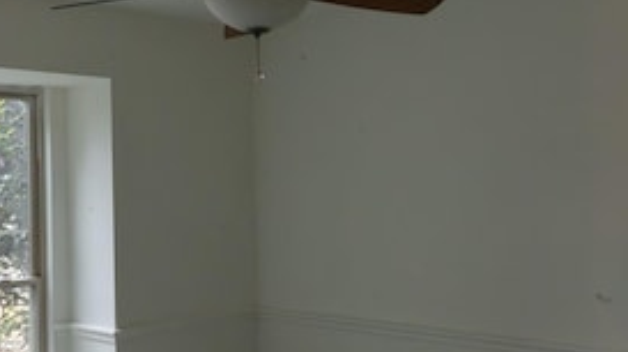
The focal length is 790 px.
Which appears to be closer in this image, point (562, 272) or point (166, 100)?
point (562, 272)

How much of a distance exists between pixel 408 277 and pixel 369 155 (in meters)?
0.70

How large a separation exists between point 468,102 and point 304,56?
43.8 inches

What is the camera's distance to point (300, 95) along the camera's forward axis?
184 inches

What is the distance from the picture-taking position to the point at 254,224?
16.1 ft

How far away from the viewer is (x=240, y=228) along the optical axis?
4838 millimetres

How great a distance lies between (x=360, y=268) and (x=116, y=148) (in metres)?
1.50

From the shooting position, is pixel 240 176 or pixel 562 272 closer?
pixel 562 272

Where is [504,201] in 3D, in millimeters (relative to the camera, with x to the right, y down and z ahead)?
(907, 122, 3847)

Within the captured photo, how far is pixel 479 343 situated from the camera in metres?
3.92

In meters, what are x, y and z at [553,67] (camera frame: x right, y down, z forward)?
(1.08, -0.49, 3.68)

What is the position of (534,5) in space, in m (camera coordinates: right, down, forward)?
(1.02, -0.79, 3.74)

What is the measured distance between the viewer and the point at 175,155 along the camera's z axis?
4.51 metres

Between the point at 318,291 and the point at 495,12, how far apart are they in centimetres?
185

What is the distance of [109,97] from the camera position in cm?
423

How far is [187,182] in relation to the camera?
456 centimetres

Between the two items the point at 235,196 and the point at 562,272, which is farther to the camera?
the point at 235,196

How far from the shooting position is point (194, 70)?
4.63 m

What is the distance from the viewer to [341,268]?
14.8 feet

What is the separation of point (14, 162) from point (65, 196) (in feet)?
1.12

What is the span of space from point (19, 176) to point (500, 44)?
268cm
